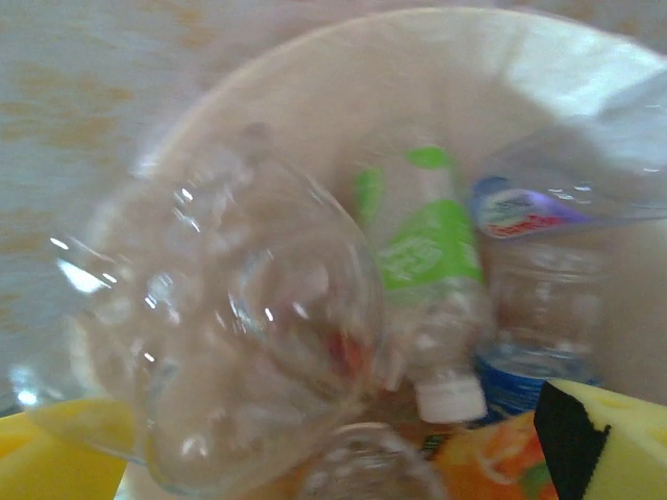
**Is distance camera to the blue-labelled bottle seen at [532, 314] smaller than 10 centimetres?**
no

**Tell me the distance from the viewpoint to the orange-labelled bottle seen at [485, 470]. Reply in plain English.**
It's about 18.4 centimetres away.

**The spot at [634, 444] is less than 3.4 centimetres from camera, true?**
no

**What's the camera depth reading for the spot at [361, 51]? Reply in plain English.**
That's 19.8 centimetres.

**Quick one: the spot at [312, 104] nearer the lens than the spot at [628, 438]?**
no

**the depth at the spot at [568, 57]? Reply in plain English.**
It's about 19.2 centimetres away.

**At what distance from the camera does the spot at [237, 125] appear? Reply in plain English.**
The camera is 18.8 centimetres from the spot at [237, 125].

